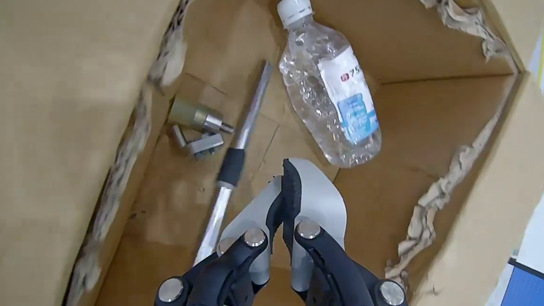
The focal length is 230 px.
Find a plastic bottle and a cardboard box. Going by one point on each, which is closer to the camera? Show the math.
Plastic bottle: pixel (328, 91), depth: about 22.5 cm
Cardboard box: pixel (82, 43), depth: about 7.6 cm
Comparison: 7.6 < 22.5
Answer: cardboard box
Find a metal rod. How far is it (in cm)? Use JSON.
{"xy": [211, 233], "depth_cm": 24.7}
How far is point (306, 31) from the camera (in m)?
0.206
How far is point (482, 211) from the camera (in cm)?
18.3
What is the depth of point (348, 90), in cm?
22.2
